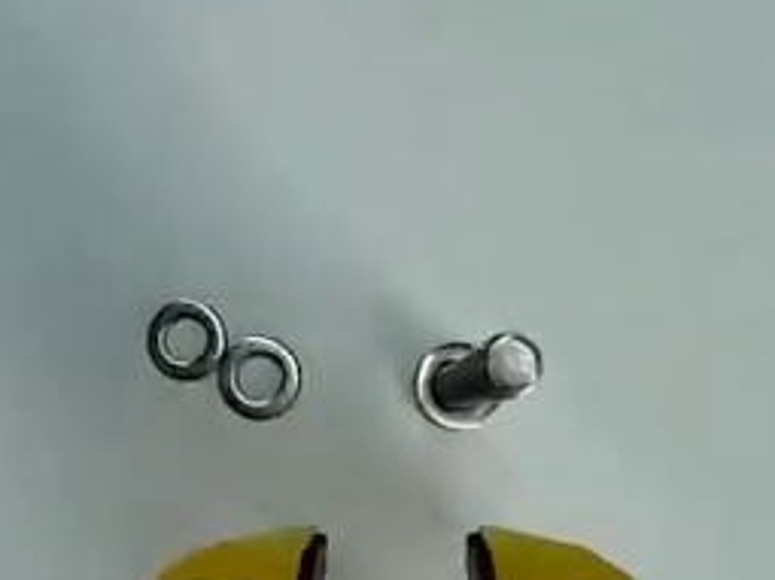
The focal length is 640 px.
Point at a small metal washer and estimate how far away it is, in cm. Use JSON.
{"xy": [253, 347], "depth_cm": 14.9}
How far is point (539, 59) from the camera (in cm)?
17.3
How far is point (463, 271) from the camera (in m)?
0.156
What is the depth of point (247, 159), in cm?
16.2
